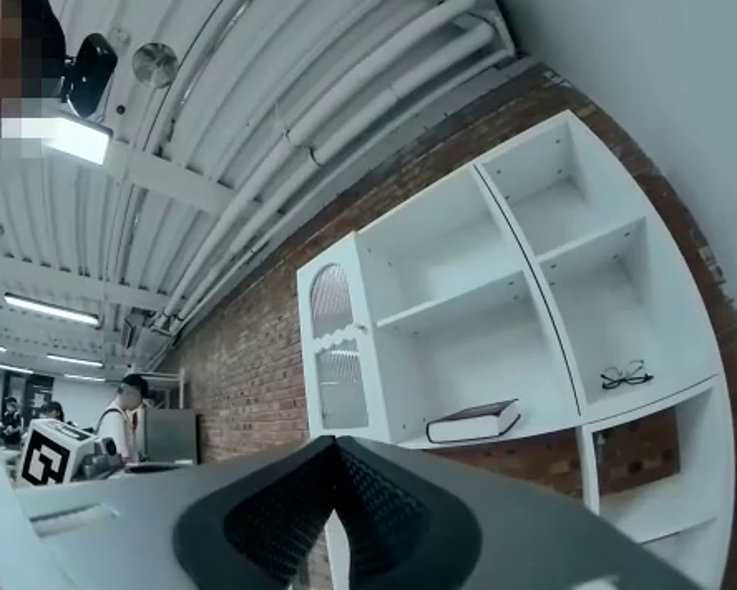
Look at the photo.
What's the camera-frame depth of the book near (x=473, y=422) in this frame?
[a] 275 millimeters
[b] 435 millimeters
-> [b]
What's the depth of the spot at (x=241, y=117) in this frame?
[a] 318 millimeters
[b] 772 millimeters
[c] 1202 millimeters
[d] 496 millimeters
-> [c]
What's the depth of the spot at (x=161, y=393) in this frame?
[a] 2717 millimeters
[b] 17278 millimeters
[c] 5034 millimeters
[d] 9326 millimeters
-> [a]
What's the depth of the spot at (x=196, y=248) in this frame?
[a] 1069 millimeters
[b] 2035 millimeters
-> [b]
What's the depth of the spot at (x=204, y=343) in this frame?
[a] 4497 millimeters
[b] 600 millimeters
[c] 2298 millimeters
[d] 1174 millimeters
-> [c]
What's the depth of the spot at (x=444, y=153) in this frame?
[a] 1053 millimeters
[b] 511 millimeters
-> [a]
